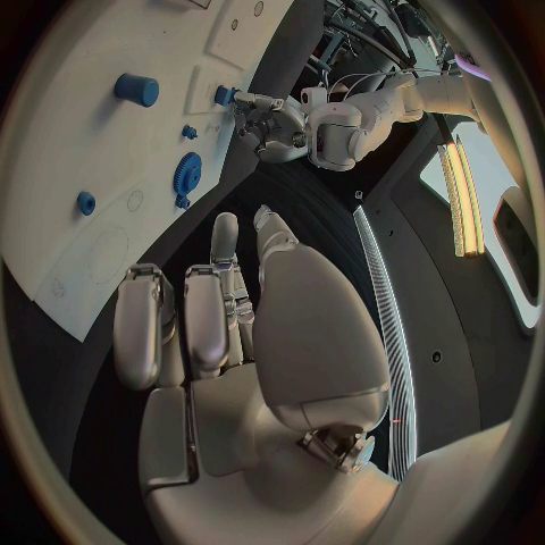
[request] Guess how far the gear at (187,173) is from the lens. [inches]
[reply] 8.0 inches
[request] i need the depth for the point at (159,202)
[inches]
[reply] 7.5 inches
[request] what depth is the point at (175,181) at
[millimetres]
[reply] 196 millimetres
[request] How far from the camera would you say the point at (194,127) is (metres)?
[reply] 0.173 metres
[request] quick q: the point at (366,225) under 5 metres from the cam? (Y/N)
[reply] Y
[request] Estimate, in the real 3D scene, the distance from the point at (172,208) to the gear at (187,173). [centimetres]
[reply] 6.2 centimetres
